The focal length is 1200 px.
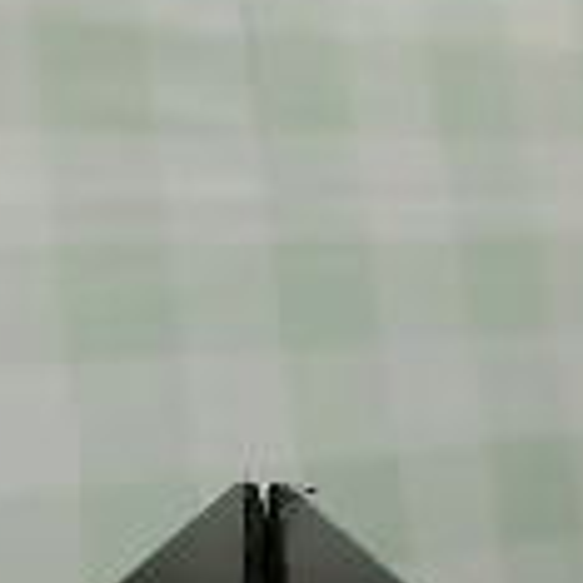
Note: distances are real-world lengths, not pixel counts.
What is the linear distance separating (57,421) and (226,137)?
0.12 metres

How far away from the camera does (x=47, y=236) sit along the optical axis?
1.244ft

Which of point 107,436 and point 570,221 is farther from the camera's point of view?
point 570,221

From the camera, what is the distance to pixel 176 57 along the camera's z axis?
41.5 cm

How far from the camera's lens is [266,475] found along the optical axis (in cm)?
39.3

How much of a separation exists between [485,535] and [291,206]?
0.445 ft

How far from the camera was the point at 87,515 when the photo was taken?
0.36 m

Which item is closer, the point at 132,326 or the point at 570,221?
the point at 132,326

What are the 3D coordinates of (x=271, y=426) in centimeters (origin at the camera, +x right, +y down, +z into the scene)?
(-0.7, 4.5, 39.8)

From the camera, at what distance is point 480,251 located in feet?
1.49

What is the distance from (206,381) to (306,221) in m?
0.07

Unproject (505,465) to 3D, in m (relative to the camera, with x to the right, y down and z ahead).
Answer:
(0.078, 0.064, 0.435)

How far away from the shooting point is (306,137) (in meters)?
0.43

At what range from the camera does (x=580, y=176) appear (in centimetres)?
48.4

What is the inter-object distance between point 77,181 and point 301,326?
0.09 m

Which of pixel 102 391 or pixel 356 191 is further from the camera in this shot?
pixel 356 191

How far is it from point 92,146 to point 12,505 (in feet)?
0.39

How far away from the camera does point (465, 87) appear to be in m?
0.47

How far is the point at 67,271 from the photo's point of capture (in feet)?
1.25

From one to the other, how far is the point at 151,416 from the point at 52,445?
34 mm

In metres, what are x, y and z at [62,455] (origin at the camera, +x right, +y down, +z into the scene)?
(-0.070, 0.050, 0.364)
